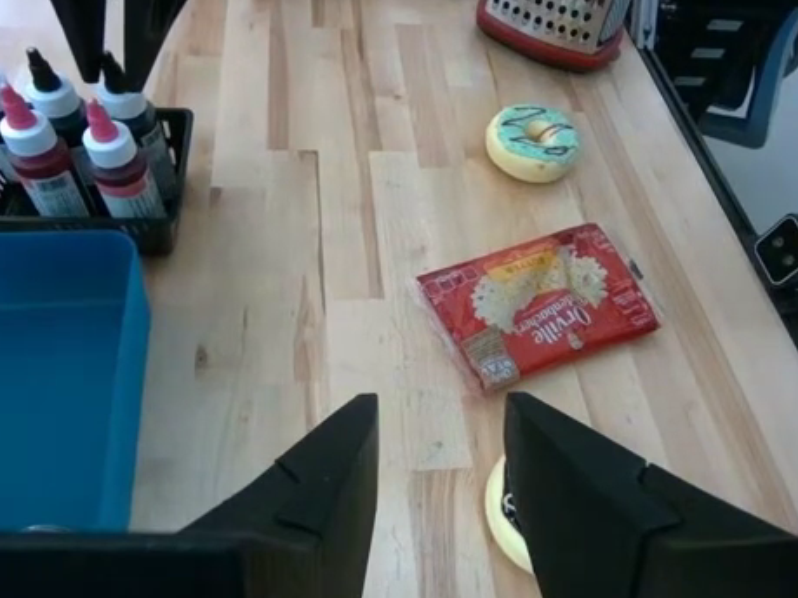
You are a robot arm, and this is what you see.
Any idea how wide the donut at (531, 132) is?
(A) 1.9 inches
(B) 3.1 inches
(B) 3.1 inches
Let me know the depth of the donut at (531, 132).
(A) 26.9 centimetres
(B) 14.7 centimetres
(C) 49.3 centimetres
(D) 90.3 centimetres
(C) 49.3 centimetres
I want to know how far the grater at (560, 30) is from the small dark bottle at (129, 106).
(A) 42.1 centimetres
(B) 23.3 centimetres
(A) 42.1 centimetres
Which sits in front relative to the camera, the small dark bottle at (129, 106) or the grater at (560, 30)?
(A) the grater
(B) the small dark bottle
(B) the small dark bottle
